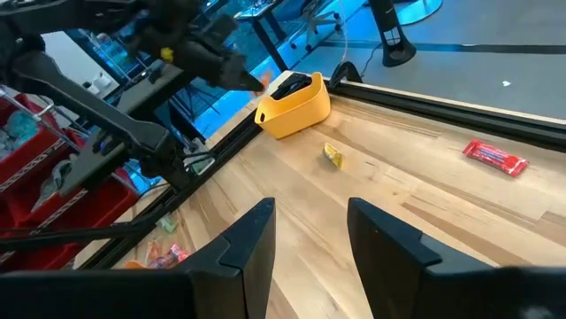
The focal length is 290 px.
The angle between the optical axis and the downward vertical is 56 deg.
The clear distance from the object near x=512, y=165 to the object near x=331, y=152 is 0.17 m.
